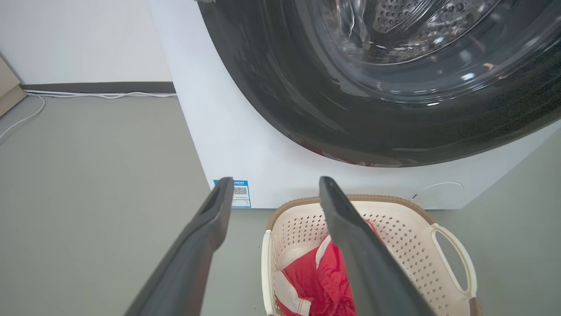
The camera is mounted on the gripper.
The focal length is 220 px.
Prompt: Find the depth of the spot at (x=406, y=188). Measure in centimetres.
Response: It's roughly 44.8 centimetres from the lens.

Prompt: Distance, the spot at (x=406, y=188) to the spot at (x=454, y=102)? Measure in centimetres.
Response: About 22.3 centimetres apart.

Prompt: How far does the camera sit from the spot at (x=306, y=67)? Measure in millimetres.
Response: Looks like 257 millimetres.

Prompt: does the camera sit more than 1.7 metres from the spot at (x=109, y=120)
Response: no

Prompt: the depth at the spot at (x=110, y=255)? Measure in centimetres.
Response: Looks like 45.8 centimetres.

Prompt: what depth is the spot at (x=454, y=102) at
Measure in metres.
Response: Around 0.282 metres.

